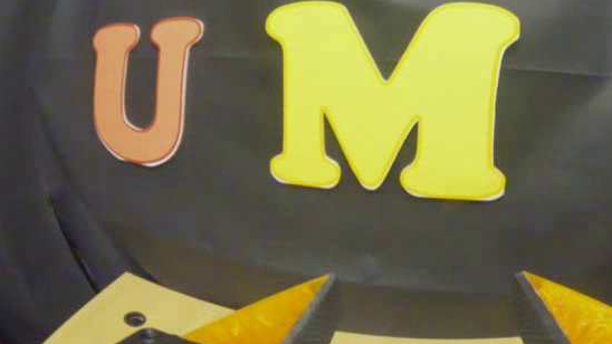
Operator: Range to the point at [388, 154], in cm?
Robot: 49.0cm
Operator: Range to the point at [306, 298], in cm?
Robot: 14.4cm
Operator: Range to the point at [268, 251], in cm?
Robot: 62.0cm
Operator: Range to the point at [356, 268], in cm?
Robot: 56.9cm
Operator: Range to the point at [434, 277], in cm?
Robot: 52.5cm
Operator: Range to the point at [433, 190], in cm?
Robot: 48.4cm
